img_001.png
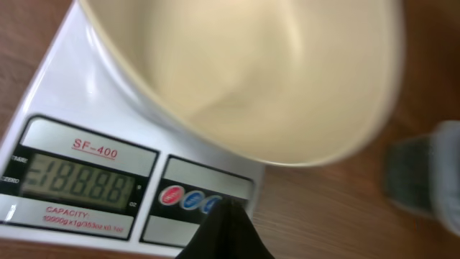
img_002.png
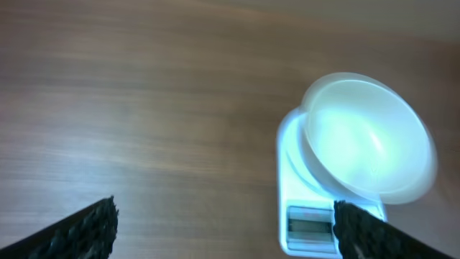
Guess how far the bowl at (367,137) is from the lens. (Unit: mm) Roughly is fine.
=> Around 353 mm.
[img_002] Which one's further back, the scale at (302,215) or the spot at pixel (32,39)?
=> The spot at pixel (32,39) is further.
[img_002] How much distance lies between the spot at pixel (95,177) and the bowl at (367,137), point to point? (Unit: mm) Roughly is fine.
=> 402 mm or so.
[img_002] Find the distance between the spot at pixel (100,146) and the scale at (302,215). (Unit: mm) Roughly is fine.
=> My estimate is 306 mm.
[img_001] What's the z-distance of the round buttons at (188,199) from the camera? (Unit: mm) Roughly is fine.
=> About 152 mm from the camera.
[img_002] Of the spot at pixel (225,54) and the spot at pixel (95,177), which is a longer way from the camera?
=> The farther one is the spot at pixel (225,54).
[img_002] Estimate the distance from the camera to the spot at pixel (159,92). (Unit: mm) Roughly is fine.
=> Approximately 395 mm.
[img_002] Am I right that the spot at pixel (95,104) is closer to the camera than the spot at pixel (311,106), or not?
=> no
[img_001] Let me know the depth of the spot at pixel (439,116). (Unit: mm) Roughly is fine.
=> It's about 385 mm away.
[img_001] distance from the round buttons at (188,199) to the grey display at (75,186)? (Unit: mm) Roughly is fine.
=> Close to 64 mm.
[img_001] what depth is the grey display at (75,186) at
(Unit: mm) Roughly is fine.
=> Its depth is about 125 mm.
